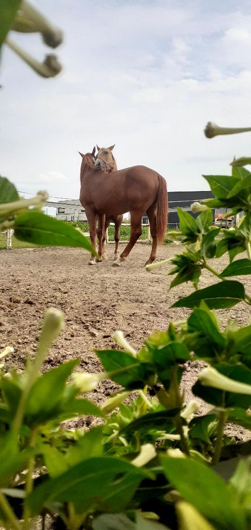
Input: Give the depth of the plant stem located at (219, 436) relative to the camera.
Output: 36.5 centimetres
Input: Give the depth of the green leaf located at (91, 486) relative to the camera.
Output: 34.1 centimetres
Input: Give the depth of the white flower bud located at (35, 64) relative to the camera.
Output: 35.8 centimetres
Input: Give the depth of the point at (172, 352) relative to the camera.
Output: 35.8 centimetres
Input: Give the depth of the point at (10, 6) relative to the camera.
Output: 34.5 centimetres
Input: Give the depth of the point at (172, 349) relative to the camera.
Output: 35.8 centimetres
